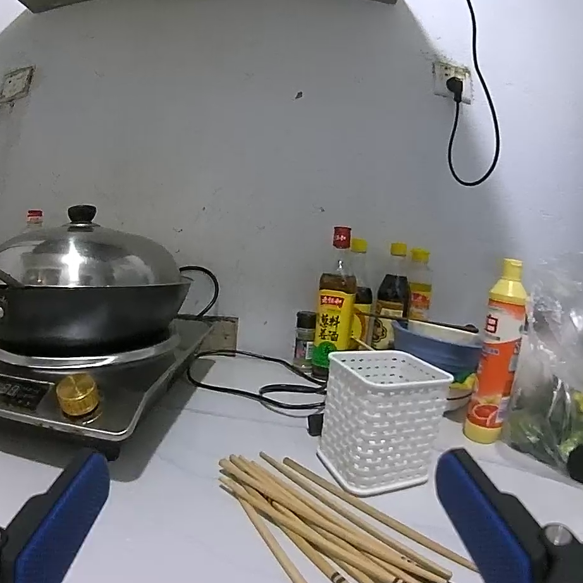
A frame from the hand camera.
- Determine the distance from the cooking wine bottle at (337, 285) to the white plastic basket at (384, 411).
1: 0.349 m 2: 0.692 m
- 1
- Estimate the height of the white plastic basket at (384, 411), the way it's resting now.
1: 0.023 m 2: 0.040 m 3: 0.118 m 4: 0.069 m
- 3
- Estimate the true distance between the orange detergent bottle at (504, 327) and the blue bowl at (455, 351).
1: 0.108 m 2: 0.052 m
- 1
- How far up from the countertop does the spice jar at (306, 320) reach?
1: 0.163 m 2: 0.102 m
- 2
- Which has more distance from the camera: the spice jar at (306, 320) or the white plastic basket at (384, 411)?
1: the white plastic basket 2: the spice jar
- 2
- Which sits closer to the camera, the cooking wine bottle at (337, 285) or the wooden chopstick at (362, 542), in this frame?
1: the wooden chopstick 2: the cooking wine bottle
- 1
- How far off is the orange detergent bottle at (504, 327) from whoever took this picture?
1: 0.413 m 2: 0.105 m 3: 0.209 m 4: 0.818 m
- 1
